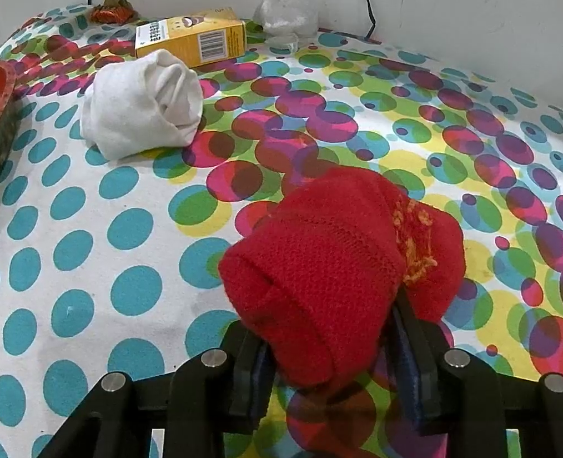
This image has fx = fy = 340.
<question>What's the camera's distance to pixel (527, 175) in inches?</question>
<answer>Maybe 6.5 inches.</answer>
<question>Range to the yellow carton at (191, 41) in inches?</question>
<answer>Looks like 8.7 inches.</answer>
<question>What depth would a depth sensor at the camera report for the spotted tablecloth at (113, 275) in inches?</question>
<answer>Depth: 5.5 inches.</answer>
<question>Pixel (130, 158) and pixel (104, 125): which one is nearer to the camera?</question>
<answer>Pixel (104, 125), by the look of it.</answer>
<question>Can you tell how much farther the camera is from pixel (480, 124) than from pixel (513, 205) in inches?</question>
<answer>1.6 inches more distance.</answer>
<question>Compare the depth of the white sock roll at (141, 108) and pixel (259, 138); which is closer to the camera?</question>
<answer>Pretty sure it's the white sock roll at (141, 108).</answer>
